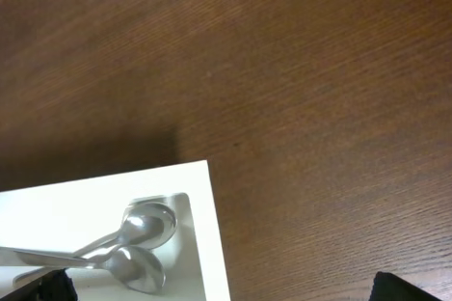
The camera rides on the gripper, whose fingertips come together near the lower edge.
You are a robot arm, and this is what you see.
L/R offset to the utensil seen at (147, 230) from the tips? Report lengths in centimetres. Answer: left 6.3
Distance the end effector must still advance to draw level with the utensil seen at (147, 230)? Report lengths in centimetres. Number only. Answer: 15.5
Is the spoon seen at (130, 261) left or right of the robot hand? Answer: left
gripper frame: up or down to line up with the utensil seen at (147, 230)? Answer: down
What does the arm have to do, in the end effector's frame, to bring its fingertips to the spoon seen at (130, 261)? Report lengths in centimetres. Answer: left 7.9, down 11.6 and forward 14.7
